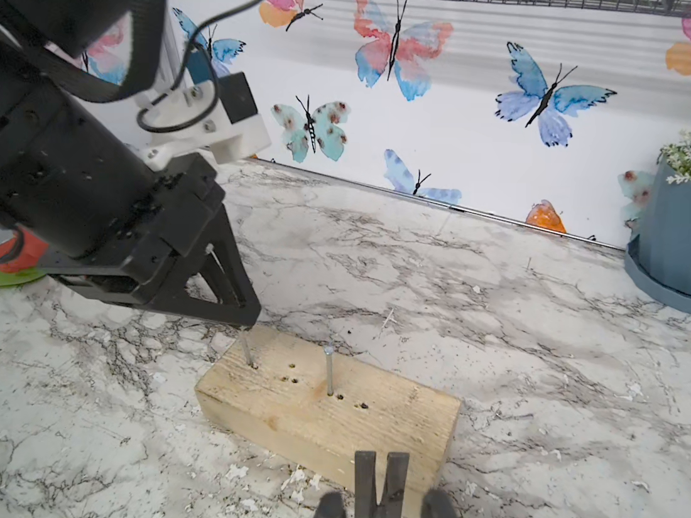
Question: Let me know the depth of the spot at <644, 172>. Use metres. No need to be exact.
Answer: 0.51 m

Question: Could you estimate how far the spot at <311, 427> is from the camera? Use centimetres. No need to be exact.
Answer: 31 cm

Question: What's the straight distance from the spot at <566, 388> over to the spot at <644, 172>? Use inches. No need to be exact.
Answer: 12 in

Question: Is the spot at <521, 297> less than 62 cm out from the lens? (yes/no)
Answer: Yes

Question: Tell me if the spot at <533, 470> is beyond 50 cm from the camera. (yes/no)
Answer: No

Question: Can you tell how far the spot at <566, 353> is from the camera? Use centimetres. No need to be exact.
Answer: 40 cm

